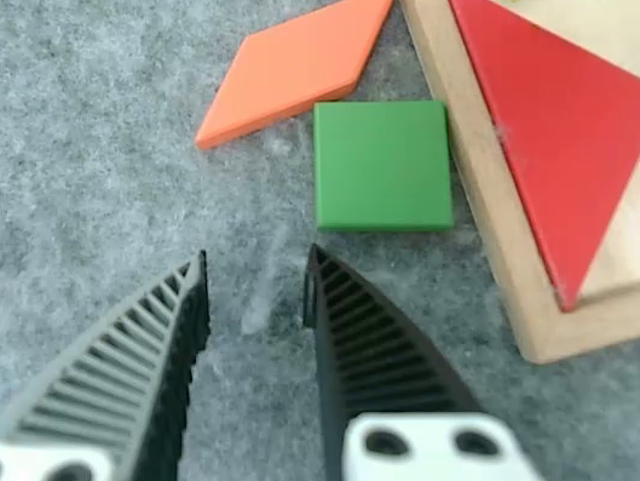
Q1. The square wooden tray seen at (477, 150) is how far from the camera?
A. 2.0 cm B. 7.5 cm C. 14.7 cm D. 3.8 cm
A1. C. 14.7 cm

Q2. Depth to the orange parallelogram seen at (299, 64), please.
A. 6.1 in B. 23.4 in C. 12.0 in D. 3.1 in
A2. A. 6.1 in

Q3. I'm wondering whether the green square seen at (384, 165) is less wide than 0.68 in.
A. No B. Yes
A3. A. No

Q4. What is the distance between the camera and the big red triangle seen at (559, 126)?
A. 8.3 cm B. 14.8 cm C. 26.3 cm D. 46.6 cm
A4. B. 14.8 cm

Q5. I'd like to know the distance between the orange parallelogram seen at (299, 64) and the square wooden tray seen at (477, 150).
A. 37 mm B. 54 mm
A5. B. 54 mm

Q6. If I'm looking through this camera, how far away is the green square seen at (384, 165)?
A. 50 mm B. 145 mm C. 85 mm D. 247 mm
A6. B. 145 mm

